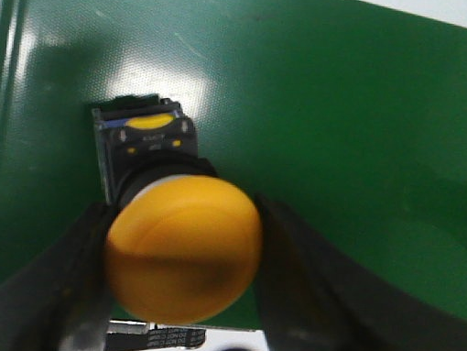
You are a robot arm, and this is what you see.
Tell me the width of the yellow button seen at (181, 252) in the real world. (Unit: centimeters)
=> 3.9 centimeters.
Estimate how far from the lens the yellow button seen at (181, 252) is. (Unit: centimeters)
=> 10.6 centimeters.
